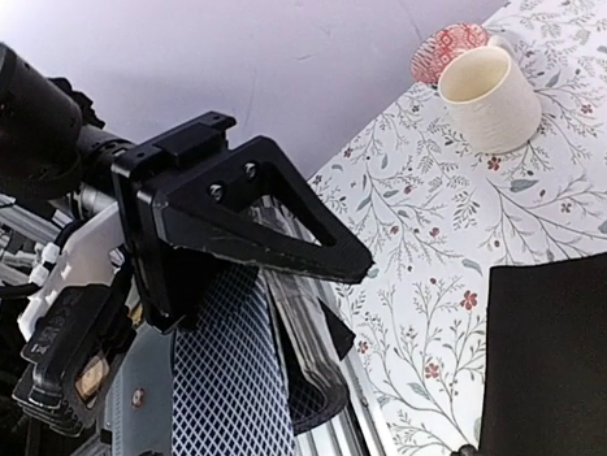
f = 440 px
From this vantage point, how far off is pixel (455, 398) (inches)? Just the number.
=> 14.4
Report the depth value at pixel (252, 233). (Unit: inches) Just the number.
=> 6.2
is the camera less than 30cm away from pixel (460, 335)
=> Nope
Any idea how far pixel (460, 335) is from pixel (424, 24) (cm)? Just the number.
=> 50.4
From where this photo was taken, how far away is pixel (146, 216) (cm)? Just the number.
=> 16.2
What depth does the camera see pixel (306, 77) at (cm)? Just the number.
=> 66.8
